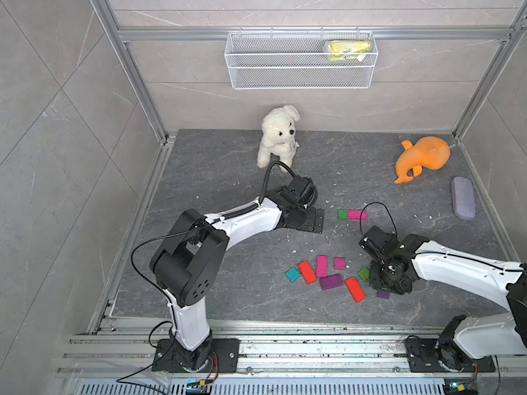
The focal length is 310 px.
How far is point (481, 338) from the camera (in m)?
0.58
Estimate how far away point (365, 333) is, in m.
0.80
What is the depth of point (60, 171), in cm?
75.0
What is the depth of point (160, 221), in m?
0.99
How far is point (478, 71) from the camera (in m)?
1.05
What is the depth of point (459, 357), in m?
0.65
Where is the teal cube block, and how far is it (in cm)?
(292, 275), 86.9 cm
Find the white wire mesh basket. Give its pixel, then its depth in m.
(321, 60), 0.911 m
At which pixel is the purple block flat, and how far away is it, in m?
(334, 279), 0.867 m
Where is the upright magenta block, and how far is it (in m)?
(321, 260), 0.902 m
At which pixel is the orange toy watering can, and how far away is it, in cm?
(431, 153), 107.4 cm
